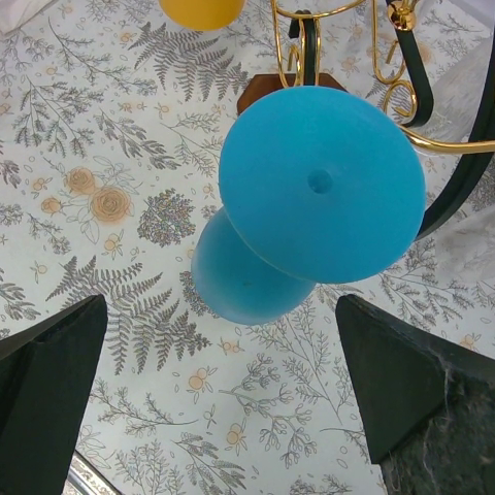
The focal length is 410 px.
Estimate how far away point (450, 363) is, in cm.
8.3
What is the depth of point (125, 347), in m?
0.370
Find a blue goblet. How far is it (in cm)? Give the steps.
Location: (322, 179)
Opposite edges: (253, 104), (333, 283)
Size in the image = √((333 - 253)² + (283 - 104)²) = 196 px
Actual size ≈ 6.9 cm
Distance = focal length × actual size / size in the image = 410 × 6.9 / 196 = 14.4 cm
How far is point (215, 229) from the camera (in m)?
0.233
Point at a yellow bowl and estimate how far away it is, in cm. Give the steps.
Location: (194, 14)
Opposite edges: (167, 15), (238, 15)
Size in the image = 238 - 167 = 71 px
Actual size ≈ 6.2 cm
Distance = focal length × actual size / size in the image = 410 × 6.2 / 71 = 35.8 cm
